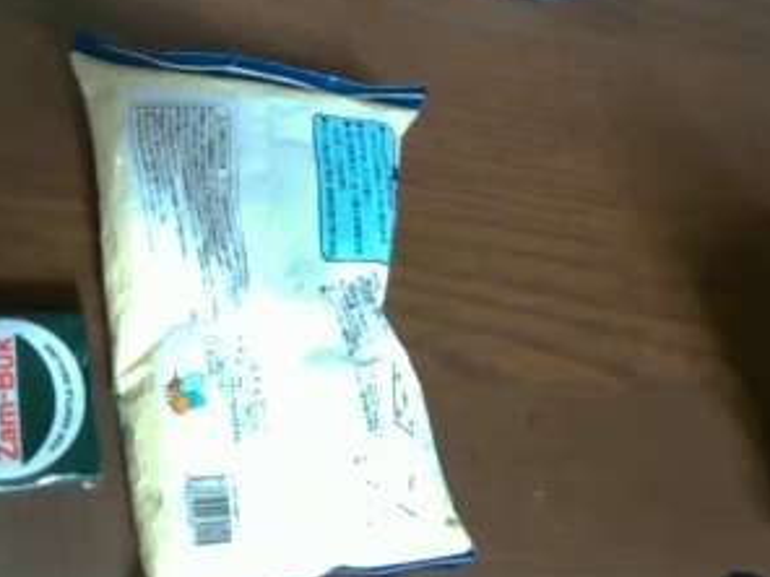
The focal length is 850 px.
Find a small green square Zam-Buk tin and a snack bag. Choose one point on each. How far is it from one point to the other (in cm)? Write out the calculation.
Small green square Zam-Buk tin: at (3, 367), depth ≈ 29.5 cm
Snack bag: at (292, 495), depth ≈ 30.5 cm
Gap in the image plane ≈ 11.1 cm
Depth gap = 30.5 - 29.5 = 1.0 cm
Distance = √(gap in the image plane² + depth gap²) = √(11.1² + 1.0²) = 11.1 cm
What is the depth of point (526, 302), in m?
0.406
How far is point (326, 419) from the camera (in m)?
0.306
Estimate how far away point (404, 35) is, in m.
0.406
